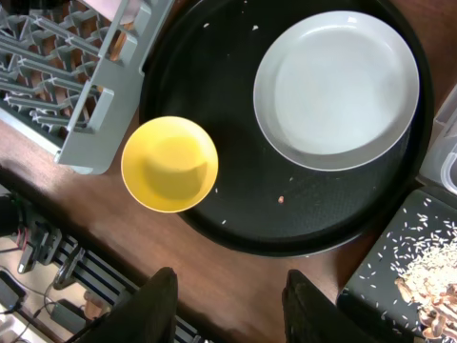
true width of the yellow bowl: 12.1 cm.
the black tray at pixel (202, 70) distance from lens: 42.6 cm.
